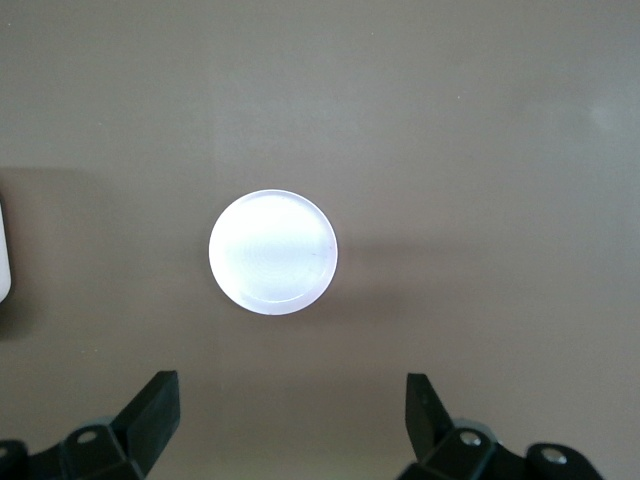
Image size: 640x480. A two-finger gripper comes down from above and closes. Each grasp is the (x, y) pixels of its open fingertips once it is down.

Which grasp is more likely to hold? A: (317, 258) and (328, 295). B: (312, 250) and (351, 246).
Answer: B

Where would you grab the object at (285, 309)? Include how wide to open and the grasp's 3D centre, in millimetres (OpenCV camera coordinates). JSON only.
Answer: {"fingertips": [[206, 251], [228, 251]], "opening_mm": 32, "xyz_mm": [-155, 15, 569]}

